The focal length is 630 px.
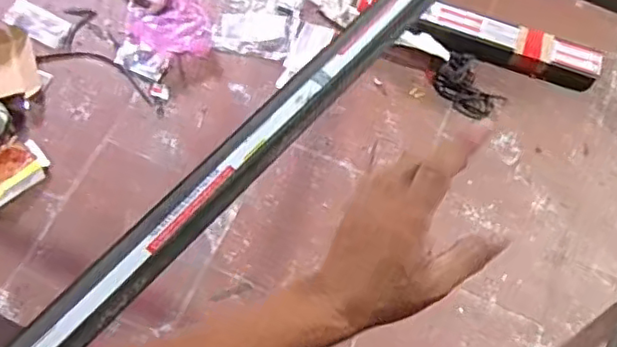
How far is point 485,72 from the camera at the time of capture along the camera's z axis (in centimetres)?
179.6

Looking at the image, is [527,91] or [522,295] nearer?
[522,295]

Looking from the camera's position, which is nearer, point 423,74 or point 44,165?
point 44,165

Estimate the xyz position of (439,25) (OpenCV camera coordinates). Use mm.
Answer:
(364, -411, 1799)

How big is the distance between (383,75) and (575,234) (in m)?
0.671

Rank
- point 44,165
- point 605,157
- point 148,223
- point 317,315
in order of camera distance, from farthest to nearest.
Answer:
point 605,157
point 44,165
point 148,223
point 317,315

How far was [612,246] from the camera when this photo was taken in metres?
1.618

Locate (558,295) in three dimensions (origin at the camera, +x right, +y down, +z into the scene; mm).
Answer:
(614, 301, 1553)

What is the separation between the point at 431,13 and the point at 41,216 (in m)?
1.181

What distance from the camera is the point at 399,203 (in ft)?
1.414

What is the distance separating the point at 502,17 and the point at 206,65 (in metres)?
0.914

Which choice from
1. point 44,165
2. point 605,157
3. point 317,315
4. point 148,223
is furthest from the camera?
point 605,157

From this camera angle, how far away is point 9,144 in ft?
5.029

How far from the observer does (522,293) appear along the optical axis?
1552 mm

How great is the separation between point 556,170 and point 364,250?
1438 mm

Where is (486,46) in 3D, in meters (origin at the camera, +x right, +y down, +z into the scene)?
(0.498, -0.354, 1.810)

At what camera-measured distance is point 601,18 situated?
1932mm

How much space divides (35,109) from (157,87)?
0.318 metres

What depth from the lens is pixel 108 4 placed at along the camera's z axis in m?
1.790

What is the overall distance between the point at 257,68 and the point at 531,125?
0.785m

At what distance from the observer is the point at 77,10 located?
1769 millimetres

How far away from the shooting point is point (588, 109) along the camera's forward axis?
5.932ft

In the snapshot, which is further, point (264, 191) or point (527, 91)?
point (527, 91)
